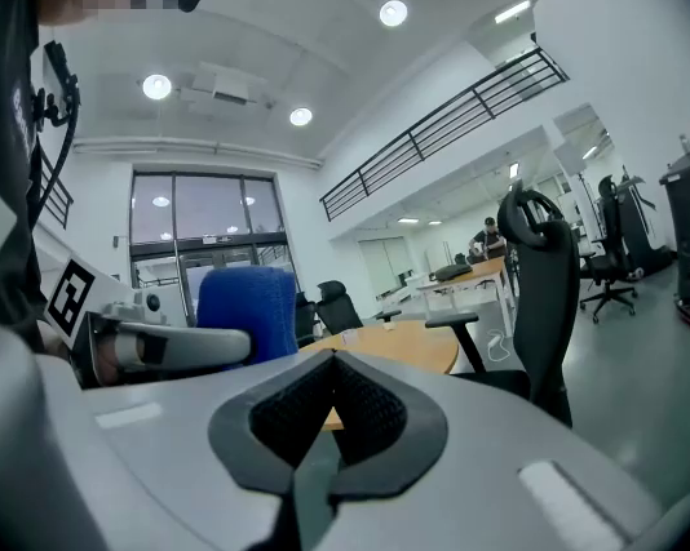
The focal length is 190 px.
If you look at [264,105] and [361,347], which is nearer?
[361,347]

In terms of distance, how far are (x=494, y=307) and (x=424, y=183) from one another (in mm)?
2508

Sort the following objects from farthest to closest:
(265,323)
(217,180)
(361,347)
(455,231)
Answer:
(455,231) → (217,180) → (361,347) → (265,323)

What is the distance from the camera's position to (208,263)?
3.642 m

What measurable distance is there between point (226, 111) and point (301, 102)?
1770 millimetres

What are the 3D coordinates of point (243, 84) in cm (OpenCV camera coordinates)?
(-194.6, -364.6, 243.8)

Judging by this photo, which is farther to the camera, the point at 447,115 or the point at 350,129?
the point at 350,129

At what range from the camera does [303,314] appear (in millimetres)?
2353

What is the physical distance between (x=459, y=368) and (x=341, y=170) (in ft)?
16.945

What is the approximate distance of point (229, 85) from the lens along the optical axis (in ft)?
7.352

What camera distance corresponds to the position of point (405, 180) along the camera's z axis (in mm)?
3630

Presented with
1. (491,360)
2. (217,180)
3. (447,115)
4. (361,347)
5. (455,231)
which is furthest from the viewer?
(455,231)

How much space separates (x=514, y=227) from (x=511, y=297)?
2.558m

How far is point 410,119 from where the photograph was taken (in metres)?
3.287

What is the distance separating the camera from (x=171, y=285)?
3.105 m

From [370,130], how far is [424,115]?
4.786 ft

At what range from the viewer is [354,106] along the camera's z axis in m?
3.861

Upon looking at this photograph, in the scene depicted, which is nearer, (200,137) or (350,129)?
(200,137)

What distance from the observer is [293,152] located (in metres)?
4.870

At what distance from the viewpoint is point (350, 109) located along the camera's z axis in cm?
392.8

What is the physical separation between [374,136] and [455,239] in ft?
16.221

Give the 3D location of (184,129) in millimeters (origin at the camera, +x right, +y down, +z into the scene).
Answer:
(-3599, -3179, 2831)

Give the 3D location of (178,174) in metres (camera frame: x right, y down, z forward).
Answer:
(-3.924, -2.294, 3.339)
